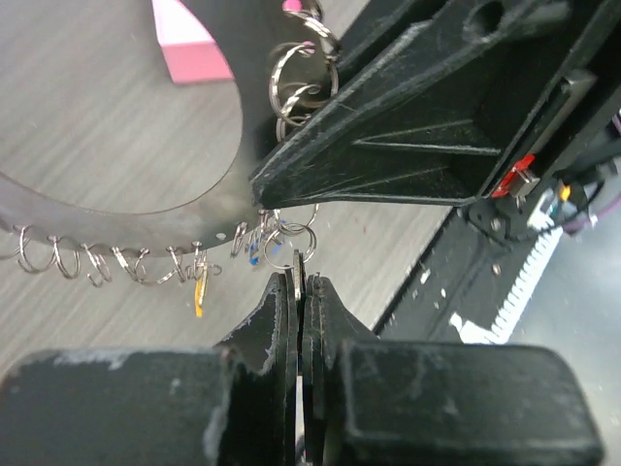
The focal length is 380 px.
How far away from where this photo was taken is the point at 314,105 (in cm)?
12.0

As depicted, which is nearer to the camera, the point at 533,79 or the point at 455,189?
the point at 533,79

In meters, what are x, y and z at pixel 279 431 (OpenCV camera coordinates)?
(-0.005, 0.033, 0.064)

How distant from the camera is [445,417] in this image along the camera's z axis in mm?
31

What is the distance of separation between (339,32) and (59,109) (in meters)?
0.353

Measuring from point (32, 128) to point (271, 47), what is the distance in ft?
1.430

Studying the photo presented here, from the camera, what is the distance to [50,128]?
0.420 m

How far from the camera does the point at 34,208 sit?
0.461 feet

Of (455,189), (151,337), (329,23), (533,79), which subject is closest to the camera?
(533,79)

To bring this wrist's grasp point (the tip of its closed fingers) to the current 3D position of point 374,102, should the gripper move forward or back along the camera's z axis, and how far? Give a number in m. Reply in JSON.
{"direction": "back", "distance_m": 0.045}

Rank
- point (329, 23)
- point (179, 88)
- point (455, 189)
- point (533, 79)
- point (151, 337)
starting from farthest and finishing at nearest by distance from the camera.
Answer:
1. point (329, 23)
2. point (179, 88)
3. point (151, 337)
4. point (455, 189)
5. point (533, 79)

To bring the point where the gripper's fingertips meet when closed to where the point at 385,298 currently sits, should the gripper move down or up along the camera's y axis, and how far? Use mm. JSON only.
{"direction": "down", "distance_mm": 53}

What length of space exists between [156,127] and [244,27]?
37.8 cm

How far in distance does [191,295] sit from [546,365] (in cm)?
40.0

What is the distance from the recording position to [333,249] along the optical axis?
1.421ft

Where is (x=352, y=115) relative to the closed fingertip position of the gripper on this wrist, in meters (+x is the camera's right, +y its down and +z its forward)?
(0.015, -0.052, -0.042)

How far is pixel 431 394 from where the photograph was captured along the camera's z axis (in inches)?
1.26

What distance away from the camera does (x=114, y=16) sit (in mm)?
462

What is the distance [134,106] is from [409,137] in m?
0.415

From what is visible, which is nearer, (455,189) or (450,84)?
(450,84)

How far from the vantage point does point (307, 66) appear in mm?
112

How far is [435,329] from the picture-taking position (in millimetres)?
427

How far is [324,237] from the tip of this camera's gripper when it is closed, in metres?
0.287

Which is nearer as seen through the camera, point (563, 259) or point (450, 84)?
point (450, 84)

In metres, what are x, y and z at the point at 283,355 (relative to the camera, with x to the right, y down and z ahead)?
(-0.006, 0.024, 0.076)

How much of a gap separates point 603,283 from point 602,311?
3.4cm

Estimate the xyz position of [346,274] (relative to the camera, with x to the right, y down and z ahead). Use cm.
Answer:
(4.0, 4.4, 42.9)
